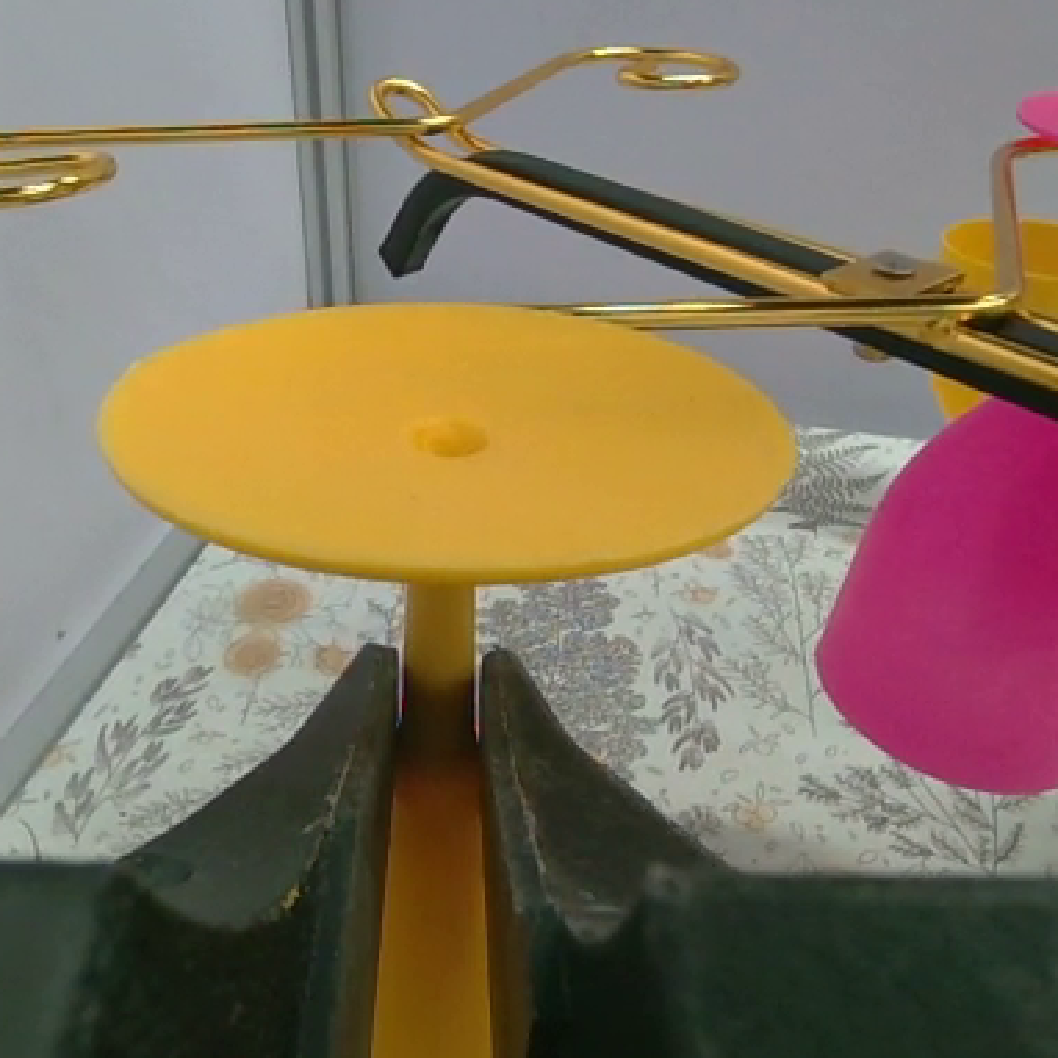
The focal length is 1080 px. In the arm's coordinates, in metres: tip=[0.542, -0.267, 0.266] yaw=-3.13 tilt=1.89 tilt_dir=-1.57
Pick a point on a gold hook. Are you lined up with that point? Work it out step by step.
Gold hook: at (92, 170)
Spot straight below the gripper: (425, 673)
Error right in the image ≈ -0.075 m
Error up in the image ≈ 0.129 m
Image right, in the arm's axes = (cos(yaw), sin(yaw)) = (cos(-3.13), sin(-3.13)) = (-1.000, -0.012)
Image up, in the arm's axes = (-sin(yaw), cos(yaw)) = (0.012, -1.000)
Move = error right * image right + error up * image up = -0.075 * (-1.000, -0.012) + 0.129 * (0.012, -1.000) = (0.077, -0.128) m
New position = tip + move = (0.542, -0.267) + (0.077, -0.128) = (0.619, -0.395) m
Distance to move = sqrt(0.077^2 + (-0.128)^2) = 0.149 m
Lined up (within 0.02 m)? 0.149 >= 0.02, so no
